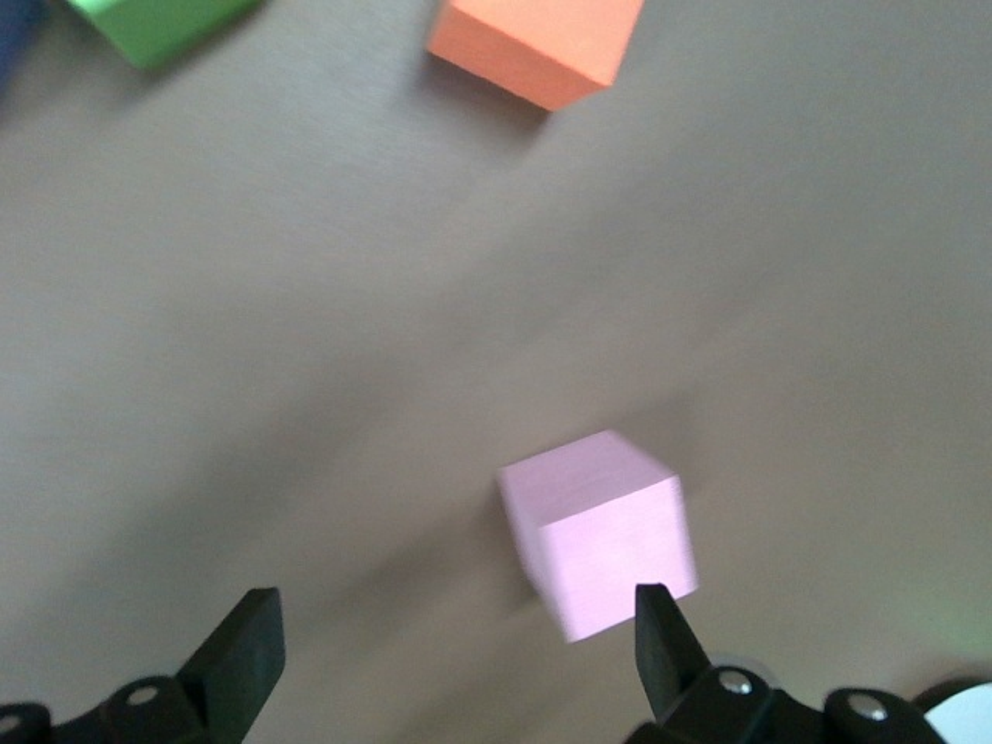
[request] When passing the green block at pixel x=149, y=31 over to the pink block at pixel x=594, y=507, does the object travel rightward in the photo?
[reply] yes
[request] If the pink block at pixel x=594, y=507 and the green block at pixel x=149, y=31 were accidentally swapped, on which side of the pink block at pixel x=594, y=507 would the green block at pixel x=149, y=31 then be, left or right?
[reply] right
